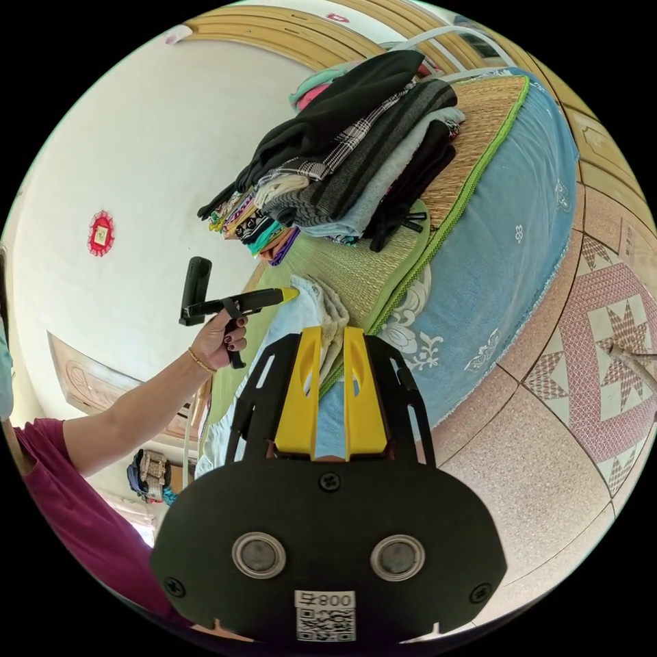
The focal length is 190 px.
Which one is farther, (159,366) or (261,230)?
(159,366)

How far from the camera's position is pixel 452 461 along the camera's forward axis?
21.90 inches

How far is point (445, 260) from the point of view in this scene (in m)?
0.20

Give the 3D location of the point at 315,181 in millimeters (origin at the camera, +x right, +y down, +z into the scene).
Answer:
(-20, -191, 194)

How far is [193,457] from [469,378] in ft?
10.01

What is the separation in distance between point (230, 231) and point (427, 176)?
67.9 cm

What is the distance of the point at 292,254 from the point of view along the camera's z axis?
650mm

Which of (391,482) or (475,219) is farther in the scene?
(475,219)

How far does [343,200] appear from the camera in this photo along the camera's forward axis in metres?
0.20

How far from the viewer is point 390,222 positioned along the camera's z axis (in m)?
0.24

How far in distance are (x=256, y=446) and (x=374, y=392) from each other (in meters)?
0.05

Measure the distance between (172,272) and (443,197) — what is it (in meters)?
1.43

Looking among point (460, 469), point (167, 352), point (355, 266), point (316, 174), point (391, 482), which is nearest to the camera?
point (391, 482)

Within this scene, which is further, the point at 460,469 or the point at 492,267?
the point at 460,469

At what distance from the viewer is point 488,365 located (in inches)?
13.60

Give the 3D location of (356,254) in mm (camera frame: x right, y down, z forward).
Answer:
(41, -136, 306)

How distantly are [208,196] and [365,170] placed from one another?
1.20 meters

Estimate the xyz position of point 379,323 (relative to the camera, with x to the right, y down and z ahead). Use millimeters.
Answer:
(57, -15, 229)

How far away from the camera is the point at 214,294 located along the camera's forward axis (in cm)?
114.0

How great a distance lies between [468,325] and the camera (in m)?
0.24

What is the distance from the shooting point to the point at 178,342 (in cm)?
117.5

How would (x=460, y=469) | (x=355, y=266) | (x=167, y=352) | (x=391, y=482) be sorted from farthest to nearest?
(x=167, y=352) → (x=460, y=469) → (x=355, y=266) → (x=391, y=482)

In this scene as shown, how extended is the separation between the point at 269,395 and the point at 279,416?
1.1cm
